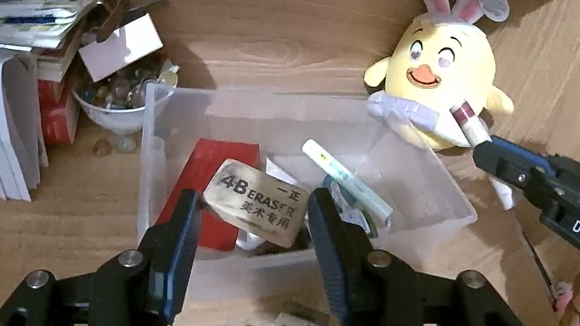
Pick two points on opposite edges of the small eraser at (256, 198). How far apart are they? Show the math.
Real span ≈ 2.4 cm
Endpoints: (243, 229), (267, 175)
Span in the image = √((267 - 243)² + (229 - 175)²) = 59 px
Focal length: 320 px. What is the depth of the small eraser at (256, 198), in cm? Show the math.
Depth = focal length × real span / span in the image = 320 × 2.4 / 59 = 13.0 cm
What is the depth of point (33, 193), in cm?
22.9
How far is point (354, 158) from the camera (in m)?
0.363
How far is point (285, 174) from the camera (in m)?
0.296
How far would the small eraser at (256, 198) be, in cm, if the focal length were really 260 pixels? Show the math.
Depth = focal length × real span / span in the image = 260 × 2.4 / 59 = 10.6 cm
